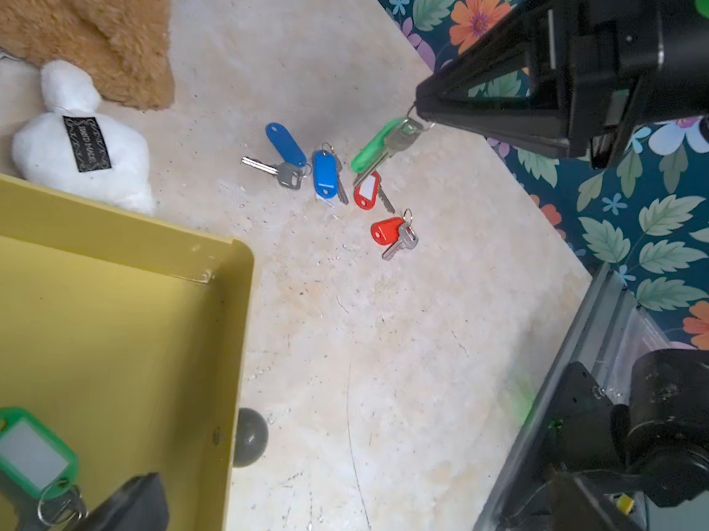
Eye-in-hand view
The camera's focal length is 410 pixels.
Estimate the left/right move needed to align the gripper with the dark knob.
Left 2.4 inches
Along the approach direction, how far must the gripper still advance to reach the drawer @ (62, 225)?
5.6 inches
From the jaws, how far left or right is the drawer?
Left 6.4 inches
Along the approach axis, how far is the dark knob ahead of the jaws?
3.7 inches
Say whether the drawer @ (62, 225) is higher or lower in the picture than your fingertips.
Higher
